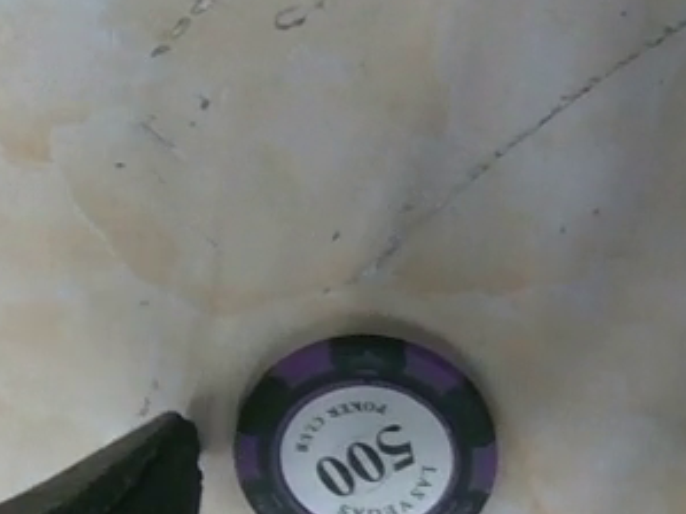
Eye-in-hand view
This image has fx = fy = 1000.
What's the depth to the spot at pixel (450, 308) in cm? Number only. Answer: 14.3
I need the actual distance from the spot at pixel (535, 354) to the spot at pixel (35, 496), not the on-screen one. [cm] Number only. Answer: 7.0
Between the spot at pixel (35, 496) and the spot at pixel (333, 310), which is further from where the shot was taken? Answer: spot at pixel (333, 310)
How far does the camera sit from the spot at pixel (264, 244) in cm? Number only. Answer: 14.2
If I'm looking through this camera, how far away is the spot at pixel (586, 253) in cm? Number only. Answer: 13.8
